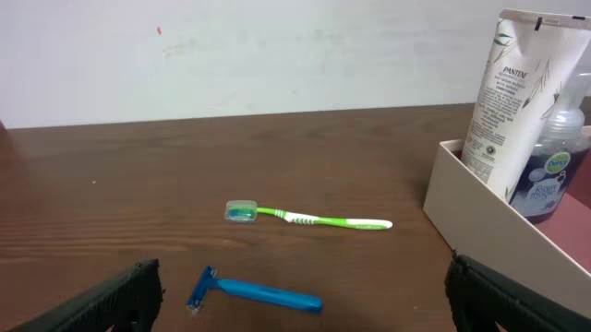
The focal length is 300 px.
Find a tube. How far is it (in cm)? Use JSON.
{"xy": [540, 41], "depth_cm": 21.1}
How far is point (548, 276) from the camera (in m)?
0.19
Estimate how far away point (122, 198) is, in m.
0.39
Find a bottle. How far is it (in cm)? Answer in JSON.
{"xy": [560, 148], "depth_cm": 26.9}
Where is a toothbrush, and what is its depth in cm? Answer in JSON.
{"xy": [243, 210], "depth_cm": 34.7}
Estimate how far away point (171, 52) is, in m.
0.52
